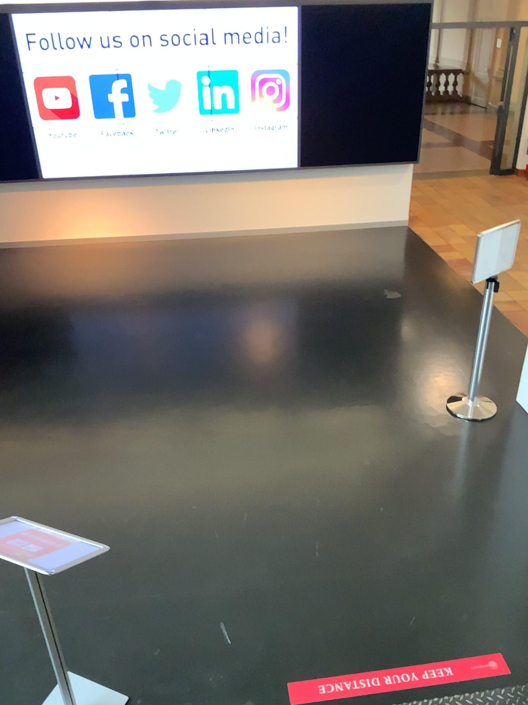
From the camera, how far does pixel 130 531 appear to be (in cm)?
351

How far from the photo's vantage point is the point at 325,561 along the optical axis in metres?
3.30

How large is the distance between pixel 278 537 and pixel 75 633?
3.75 ft

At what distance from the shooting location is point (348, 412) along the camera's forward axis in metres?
4.50

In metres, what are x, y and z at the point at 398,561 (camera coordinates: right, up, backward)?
(0.71, -1.11, -3.29)

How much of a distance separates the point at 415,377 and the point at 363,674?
2.59 metres

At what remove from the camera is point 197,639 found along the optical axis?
9.54 ft

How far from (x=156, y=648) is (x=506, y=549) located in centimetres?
188

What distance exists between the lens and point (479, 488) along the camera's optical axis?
3757 mm

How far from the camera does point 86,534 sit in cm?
346

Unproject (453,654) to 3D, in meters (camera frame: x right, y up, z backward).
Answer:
(0.86, -1.37, -2.81)

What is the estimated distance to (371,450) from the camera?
4.12 metres

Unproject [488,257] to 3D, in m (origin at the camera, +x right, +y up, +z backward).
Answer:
(1.50, 0.63, -4.14)

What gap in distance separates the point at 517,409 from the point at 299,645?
249 centimetres

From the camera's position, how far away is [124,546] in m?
3.41

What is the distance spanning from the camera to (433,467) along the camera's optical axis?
3949mm

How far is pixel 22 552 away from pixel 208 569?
1.40 meters

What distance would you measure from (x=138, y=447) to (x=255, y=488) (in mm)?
897
